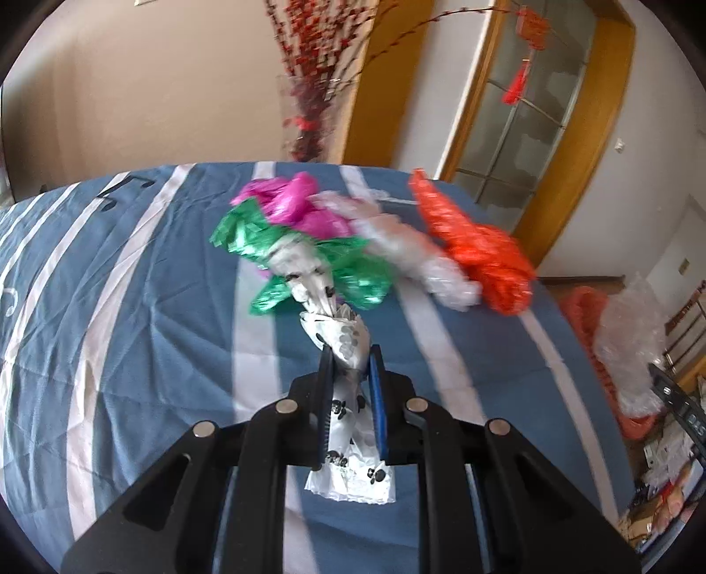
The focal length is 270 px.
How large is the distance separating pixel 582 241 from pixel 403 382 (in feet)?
7.036

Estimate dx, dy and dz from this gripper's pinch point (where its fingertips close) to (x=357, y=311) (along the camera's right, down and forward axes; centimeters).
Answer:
(0.5, -1.8, 7.6)

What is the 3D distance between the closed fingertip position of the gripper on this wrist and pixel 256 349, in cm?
7.1

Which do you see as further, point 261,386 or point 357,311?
point 357,311

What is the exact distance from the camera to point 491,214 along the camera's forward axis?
4.789 feet

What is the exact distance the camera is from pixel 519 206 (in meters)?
1.445

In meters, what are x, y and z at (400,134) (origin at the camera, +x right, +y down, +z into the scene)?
(0.155, -0.485, 0.742)

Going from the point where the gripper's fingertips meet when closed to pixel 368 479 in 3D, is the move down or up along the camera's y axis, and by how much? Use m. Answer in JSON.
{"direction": "down", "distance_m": 0.038}

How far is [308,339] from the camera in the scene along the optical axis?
0.590 ft

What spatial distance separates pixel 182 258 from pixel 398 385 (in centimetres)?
21.1

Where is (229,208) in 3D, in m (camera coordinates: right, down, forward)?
(-0.135, -0.090, 0.271)

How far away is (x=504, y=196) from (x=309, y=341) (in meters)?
1.627

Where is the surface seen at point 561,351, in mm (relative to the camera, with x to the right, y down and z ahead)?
(224, 66, 218)

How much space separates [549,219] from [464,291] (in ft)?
5.267

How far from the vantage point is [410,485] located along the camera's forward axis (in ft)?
0.403

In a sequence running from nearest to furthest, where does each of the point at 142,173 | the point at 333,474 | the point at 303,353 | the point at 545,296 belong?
the point at 333,474 < the point at 303,353 < the point at 545,296 < the point at 142,173

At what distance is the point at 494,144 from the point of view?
1.099 m

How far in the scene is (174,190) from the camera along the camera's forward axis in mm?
281

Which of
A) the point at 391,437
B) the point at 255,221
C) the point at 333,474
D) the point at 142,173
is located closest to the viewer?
the point at 391,437

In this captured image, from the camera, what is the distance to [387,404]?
0.252 feet

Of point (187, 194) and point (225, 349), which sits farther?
point (187, 194)

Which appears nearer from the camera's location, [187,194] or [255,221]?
[255,221]

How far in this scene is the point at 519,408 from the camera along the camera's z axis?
167 mm

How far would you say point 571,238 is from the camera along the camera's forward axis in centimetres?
134.3

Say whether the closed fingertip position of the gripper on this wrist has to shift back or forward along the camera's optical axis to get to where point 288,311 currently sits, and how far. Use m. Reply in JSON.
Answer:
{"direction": "forward", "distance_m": 0.062}

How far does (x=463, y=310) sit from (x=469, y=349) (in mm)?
40

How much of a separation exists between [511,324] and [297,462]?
240mm
